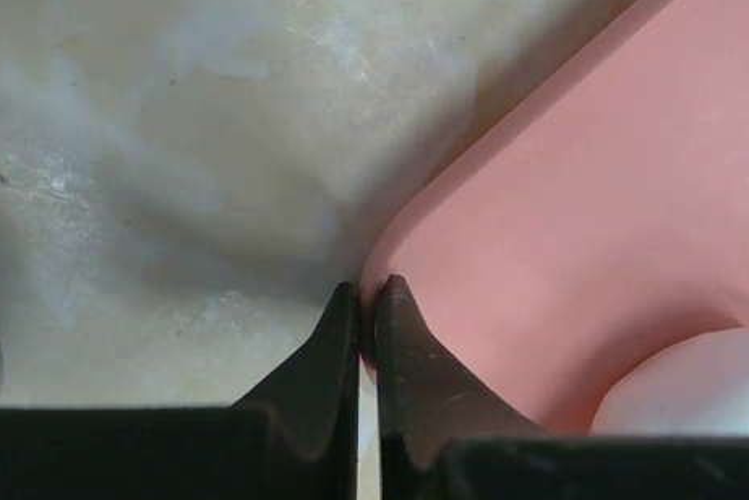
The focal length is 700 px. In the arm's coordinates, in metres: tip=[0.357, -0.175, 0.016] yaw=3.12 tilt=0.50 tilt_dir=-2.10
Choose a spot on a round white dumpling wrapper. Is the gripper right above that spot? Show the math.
Round white dumpling wrapper: at (736, 382)
Where the gripper would land: (369, 286)
Error right in the image ≈ 0.082 m
Error up in the image ≈ -0.025 m
Image right, in the arm's axes = (cos(yaw), sin(yaw)) = (cos(3.12), sin(3.12)) = (-1.000, 0.022)
Image up, in the arm's axes = (-sin(yaw), cos(yaw)) = (-0.022, -1.000)
Move = error right * image right + error up * image up = 0.082 * (-1.000, 0.022) + (-0.025) * (-0.022, -1.000) = (-0.081, 0.027) m
Goal = tip + move = (0.357, -0.175) + (-0.081, 0.027) = (0.276, -0.148) m
Length of the move = sqrt((-0.081)^2 + 0.027^2) = 0.085 m
Lined up (within 0.02 m)? 0.085 >= 0.02, so no
